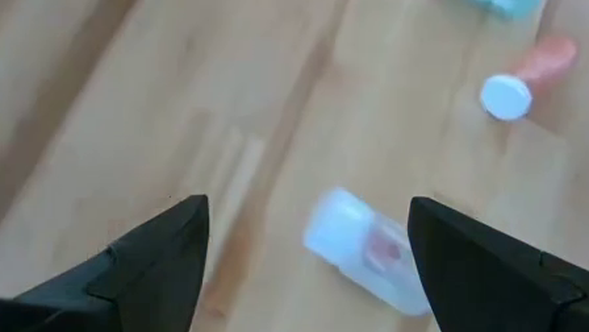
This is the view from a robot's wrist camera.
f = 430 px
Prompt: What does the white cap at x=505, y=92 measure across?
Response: 27 mm

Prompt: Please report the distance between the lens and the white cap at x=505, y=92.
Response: 238 mm

